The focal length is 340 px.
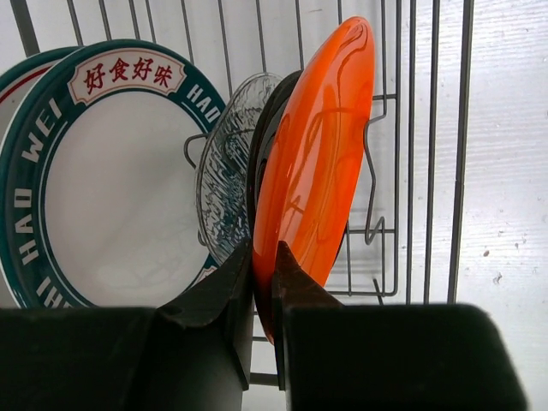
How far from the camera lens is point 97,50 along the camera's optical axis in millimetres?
172

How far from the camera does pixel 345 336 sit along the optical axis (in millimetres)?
32

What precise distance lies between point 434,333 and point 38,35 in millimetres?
415

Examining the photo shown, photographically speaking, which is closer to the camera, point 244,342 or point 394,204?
point 244,342

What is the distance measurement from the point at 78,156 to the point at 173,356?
0.564 ft

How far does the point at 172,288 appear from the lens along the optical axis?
0.244 metres

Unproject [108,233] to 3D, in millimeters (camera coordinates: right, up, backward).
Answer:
(-100, -14, -197)

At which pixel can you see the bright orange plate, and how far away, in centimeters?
(317, 163), 16.2 centimeters

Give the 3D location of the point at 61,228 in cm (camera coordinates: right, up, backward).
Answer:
(-11.0, -0.9, -17.0)

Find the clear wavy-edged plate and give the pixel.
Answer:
[224,180]

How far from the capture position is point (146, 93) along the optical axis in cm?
21.5

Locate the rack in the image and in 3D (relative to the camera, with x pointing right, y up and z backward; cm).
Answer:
(396, 128), at (10.0, 6.8, -27.8)

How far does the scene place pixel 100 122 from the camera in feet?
0.620

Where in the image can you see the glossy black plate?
(264, 137)

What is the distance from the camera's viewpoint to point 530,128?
258 mm

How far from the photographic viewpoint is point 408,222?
298 millimetres

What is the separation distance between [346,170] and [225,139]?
6.9 cm

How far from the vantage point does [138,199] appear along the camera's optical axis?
0.709ft

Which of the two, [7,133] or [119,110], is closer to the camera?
[7,133]

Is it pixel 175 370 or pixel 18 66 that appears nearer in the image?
pixel 175 370

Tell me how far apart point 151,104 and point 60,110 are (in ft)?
0.214
